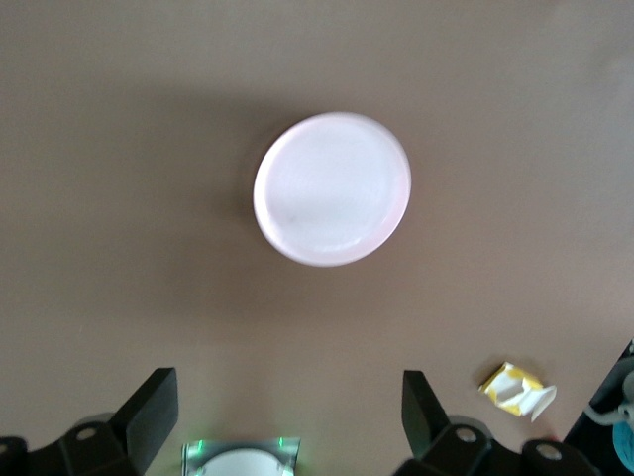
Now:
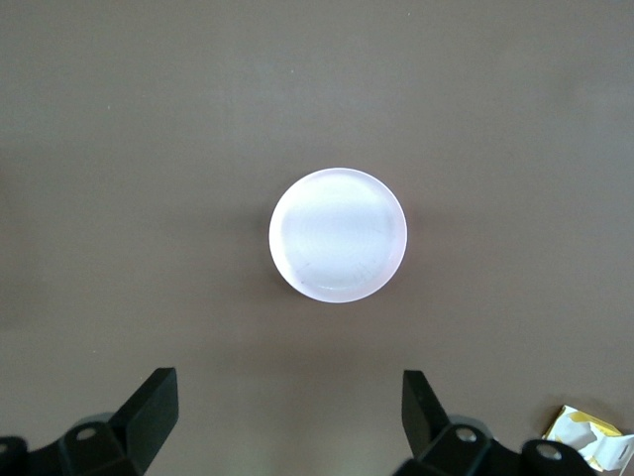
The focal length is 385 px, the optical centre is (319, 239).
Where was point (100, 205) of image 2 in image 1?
[22, 117]
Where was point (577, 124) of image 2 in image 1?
[598, 103]
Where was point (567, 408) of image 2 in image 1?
[507, 365]
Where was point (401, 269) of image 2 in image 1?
[393, 236]
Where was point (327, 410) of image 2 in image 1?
[290, 364]
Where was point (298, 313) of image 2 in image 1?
[274, 271]
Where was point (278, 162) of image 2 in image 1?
[275, 94]
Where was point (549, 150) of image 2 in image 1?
[564, 126]
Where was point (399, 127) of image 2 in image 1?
[423, 74]
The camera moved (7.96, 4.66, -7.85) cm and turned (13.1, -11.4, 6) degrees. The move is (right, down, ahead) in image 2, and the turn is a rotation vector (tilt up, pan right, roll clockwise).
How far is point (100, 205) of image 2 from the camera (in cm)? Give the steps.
Match in image 1: (22, 117)
Lens distortion: small
Without the rotation = (22, 117) rotated by (-13.1, 11.4, -6) degrees = (132, 240)
Disparity in y = 240 - 205 = 35 px
Pixels from centre = 240 - 239 = 1 px
Depth = (focal length * move down - pixels from centre * move ahead) / disparity = (385 * 4.66 - 1 * (-7.85)) / 35 = (1794.1 - (-7.85)) / 35 = 1801.95 / 35 = 51.5 cm
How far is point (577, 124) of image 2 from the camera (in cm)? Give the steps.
Match in image 1: (598, 103)
Lens distortion: small
Without the rotation = (598, 103) rotated by (-13.1, 11.4, -6) degrees = (696, 146)
Disparity in x = 696 - 577 = 119 px
Pixels from centre = 696 - 319 = 377 px
Depth = (focal length * move right - pixels from centre * move ahead) / disparity = (385 * 7.96 - 377 * (-7.85)) / 119 = (3064.6 - (-2959.45)) / 119 = 6024.05 / 119 = 50.6 cm
